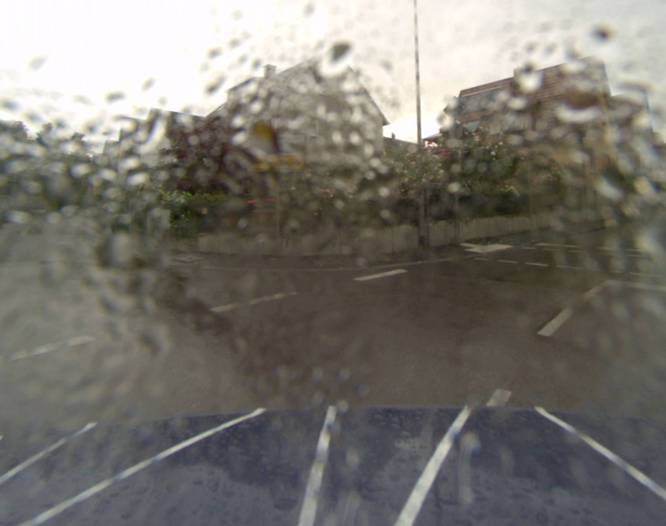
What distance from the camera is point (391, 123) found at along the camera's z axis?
91.1 ft

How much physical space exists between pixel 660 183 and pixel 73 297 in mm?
46300

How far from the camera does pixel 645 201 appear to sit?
33.7 meters

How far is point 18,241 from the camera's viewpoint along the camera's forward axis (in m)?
16.8

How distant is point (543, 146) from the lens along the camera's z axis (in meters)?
23.3

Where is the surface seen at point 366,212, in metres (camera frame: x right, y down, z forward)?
(1.00, -1.50, 11.56)

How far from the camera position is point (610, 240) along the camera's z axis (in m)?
26.0

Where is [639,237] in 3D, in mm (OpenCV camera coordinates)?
(23649, -2009, 30928)

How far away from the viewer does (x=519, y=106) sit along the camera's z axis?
25171 millimetres

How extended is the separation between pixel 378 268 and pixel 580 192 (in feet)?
60.6

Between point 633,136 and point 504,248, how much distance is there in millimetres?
28492

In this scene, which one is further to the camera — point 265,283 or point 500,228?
point 500,228

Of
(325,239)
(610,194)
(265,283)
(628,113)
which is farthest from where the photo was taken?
(628,113)

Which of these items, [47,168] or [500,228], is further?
[47,168]

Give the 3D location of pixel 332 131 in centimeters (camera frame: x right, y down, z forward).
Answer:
(-1, -818, 2418)

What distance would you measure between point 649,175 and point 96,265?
4085 cm

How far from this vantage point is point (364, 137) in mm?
25410

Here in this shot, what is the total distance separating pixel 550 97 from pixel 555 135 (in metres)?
3.84

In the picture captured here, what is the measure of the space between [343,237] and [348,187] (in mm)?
1662

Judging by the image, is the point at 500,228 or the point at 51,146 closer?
the point at 500,228

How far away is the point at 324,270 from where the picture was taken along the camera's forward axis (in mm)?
9546

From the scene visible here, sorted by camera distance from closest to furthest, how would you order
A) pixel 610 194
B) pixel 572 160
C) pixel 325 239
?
1. pixel 325 239
2. pixel 572 160
3. pixel 610 194

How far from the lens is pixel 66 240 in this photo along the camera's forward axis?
17.5 metres
